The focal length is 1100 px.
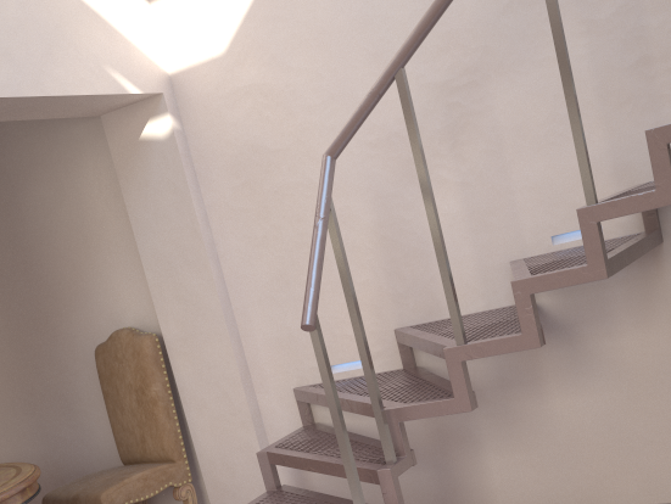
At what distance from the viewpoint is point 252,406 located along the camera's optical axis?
536cm

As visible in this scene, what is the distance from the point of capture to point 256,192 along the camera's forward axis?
5254 mm

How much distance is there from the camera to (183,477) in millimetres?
5437

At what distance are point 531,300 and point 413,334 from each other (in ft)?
3.07

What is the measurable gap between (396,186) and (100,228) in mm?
1643

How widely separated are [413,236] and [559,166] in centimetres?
70

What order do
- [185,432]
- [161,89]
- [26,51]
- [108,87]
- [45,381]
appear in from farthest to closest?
[45,381]
[185,432]
[161,89]
[108,87]
[26,51]

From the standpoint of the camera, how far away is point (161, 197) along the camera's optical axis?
5.39 m

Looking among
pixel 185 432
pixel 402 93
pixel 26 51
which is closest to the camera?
pixel 402 93

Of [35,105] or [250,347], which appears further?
[250,347]

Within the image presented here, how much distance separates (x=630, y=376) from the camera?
15.0 feet

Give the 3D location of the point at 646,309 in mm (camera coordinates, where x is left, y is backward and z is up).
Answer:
(-1252, -4519, -239)

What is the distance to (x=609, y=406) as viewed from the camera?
4.63 m

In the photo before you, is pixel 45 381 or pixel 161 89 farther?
pixel 45 381

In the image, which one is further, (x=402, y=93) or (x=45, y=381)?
(x=45, y=381)

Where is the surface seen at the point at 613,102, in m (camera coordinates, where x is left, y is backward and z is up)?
(-1.07, -4.49, 0.56)

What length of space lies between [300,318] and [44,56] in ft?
5.24

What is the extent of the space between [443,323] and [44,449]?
8.54 ft

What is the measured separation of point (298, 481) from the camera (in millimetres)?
5368

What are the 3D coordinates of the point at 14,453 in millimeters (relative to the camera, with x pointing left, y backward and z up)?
(1846, -6201, -1144)

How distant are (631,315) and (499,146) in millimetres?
878

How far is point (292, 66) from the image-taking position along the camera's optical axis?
16.7 feet

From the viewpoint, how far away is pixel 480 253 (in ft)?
15.8
